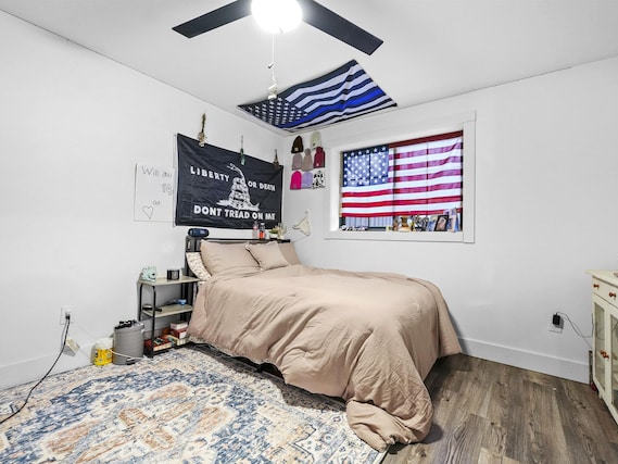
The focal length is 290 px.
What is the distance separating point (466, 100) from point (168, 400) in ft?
11.4

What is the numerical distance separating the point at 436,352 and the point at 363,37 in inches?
85.7

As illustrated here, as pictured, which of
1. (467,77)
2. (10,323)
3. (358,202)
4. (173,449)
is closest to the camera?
(173,449)

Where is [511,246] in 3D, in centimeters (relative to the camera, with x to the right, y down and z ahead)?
(180, 12, 251)

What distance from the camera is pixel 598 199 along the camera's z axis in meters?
2.16

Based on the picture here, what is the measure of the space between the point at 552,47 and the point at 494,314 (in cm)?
216

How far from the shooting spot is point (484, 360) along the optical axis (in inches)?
101

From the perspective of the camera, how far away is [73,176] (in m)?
2.33

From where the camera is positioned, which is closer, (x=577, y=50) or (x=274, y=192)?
(x=577, y=50)

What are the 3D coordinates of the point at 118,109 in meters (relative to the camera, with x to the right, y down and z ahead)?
(-1.61, -1.05, 2.57)

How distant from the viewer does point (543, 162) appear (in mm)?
2371

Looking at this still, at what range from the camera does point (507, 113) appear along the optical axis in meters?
2.55

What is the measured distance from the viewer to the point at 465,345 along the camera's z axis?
8.80 feet

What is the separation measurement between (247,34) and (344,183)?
209 centimetres

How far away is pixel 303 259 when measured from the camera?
3.94 m

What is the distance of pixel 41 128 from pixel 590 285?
4.27m

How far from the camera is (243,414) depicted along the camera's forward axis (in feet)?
5.61

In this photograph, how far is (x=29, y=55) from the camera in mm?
2131

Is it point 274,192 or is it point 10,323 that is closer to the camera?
point 10,323

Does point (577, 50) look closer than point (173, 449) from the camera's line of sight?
No

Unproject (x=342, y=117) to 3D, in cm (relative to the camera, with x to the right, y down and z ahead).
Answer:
(41, -135, 343)

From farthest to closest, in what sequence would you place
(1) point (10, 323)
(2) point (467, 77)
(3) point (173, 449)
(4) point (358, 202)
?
(4) point (358, 202)
(2) point (467, 77)
(1) point (10, 323)
(3) point (173, 449)

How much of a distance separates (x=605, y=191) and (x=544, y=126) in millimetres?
690
